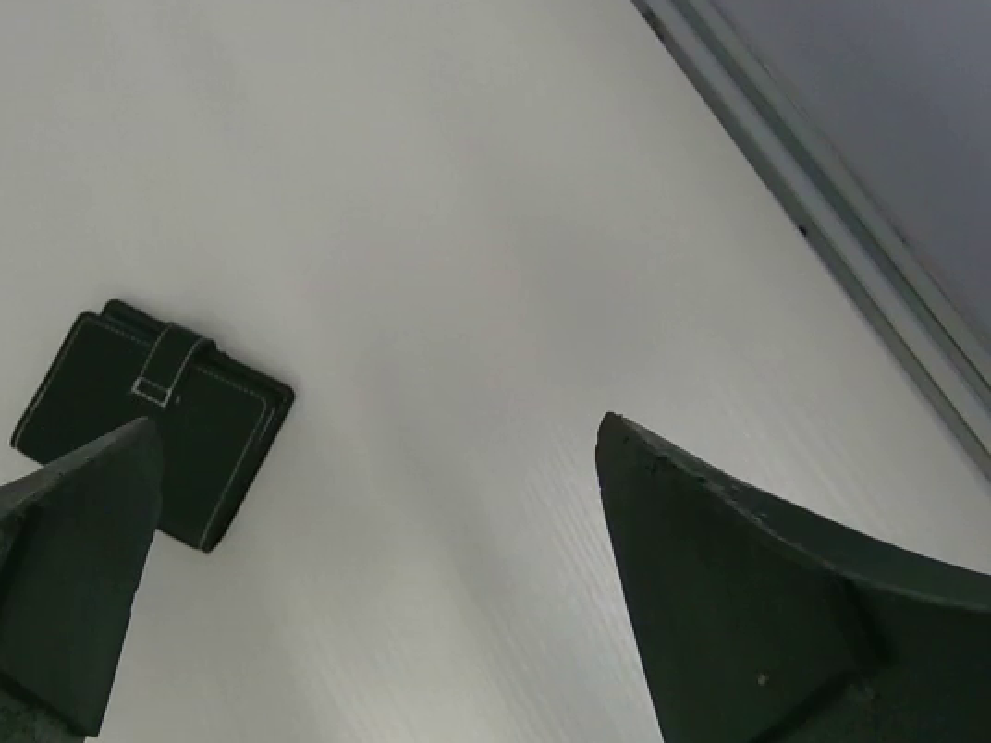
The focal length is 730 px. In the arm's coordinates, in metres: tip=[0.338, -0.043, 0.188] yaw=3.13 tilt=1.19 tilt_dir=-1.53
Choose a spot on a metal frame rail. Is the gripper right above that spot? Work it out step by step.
Metal frame rail: at (807, 163)
Going straight down, the gripper lands at: (437, 503)
Error right in the image: about 0.176 m
Error up in the image: about 0.153 m
Image right, in the arm's axes = (cos(yaw), sin(yaw)) = (cos(3.13), sin(3.13)) = (-1.000, 0.012)
Image up, in the arm's axes = (-sin(yaw), cos(yaw)) = (-0.012, -1.000)
Move = error right * image right + error up * image up = 0.176 * (-1.000, 0.012) + 0.153 * (-0.012, -1.000) = (-0.178, -0.151) m
New position = tip + move = (0.338, -0.043) + (-0.178, -0.151) = (0.160, -0.194) m
Distance to move = sqrt((-0.178)^2 + (-0.151)^2) = 0.233 m
Lined up (within 0.02 m)? 0.233 >= 0.02, so no
